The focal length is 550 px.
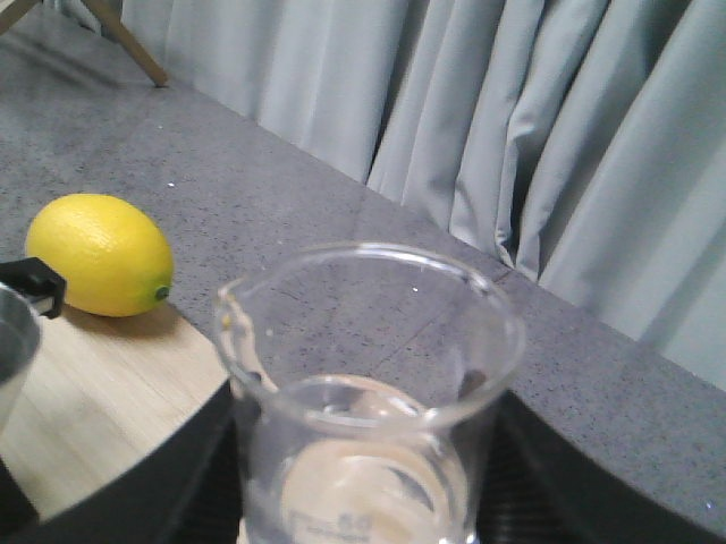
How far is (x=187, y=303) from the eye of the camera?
0.39 meters

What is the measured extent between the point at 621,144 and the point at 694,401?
225 mm

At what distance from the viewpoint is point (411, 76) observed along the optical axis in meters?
0.59

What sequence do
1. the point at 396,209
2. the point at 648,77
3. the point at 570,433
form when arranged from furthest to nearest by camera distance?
the point at 396,209
the point at 648,77
the point at 570,433

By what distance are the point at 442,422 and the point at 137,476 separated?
0.146ft

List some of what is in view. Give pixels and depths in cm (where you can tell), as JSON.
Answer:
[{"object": "clear glass beaker", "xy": [369, 373]}, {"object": "yellow lemon", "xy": [101, 254], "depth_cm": 29.2}]

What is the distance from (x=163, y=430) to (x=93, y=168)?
1.088 feet

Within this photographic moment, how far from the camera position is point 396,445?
88 mm

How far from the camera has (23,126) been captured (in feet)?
1.79

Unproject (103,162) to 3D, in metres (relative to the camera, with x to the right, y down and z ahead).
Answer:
(-0.249, -0.092, 0.529)

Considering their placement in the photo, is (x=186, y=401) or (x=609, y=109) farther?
(x=609, y=109)

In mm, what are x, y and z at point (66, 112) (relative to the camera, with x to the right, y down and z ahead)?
(-322, -158, 601)

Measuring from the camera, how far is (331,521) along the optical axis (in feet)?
0.29

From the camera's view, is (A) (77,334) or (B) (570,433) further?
(B) (570,433)

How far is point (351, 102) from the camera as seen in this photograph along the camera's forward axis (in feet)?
2.12

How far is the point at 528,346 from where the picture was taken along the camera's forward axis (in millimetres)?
468

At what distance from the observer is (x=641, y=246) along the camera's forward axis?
0.52 metres
